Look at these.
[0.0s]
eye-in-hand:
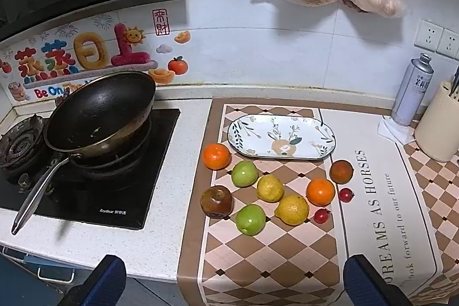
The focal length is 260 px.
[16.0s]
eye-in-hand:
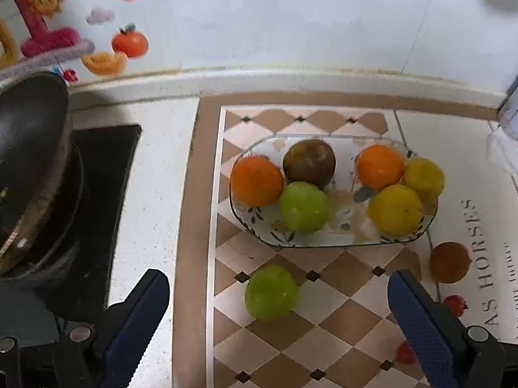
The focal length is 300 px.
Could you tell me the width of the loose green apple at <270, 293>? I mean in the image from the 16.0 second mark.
Close to 2.4 inches.
